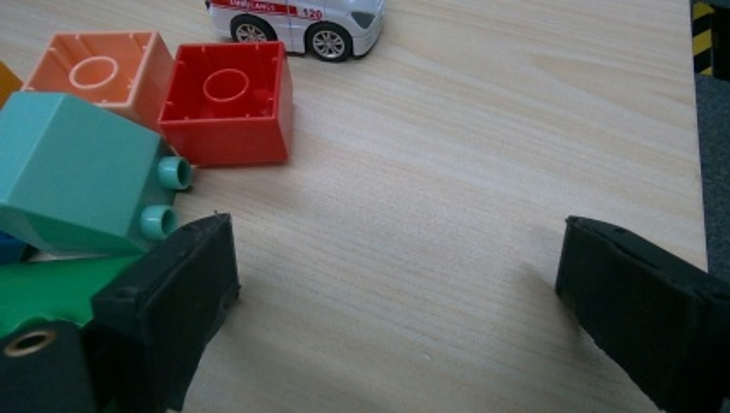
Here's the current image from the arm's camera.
Say the depth of the surface at (579, 334). In metres, please. Number only.

0.095

Say the depth of the surface at (243, 319). In metres, please. Number only.

0.096

Say the depth of the surface at (248, 293). In metres, please. Number only.

0.099

Say the depth of the surface at (587, 90). In metres, please. Number only.

0.136

Say the depth of the surface at (420, 202). In metres, please. Number only.

0.113

Say the depth of the surface at (369, 179). In metres, please. Number only.

0.117

